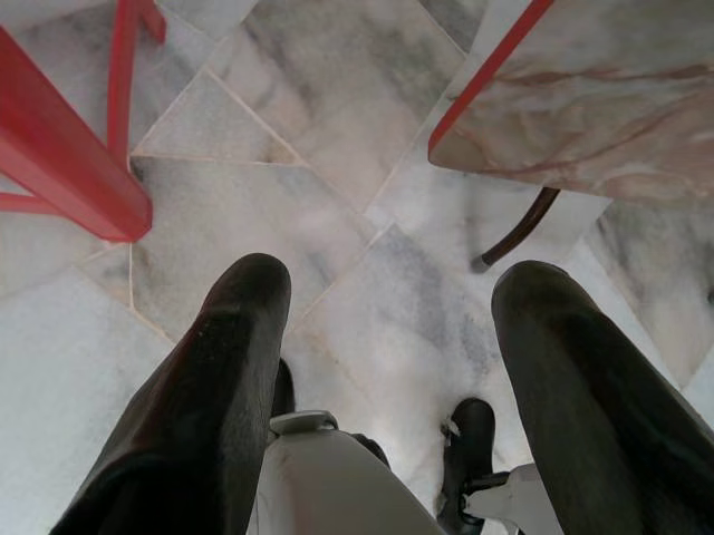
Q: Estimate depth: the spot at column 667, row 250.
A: Approx. 80.7cm.
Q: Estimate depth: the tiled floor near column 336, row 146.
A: Approx. 69.6cm.
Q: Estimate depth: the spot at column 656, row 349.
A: Approx. 77.5cm.
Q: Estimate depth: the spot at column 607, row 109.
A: Approx. 33.2cm.
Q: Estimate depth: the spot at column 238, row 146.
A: Approx. 66.4cm.
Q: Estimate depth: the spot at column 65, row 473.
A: Approx. 57.5cm.
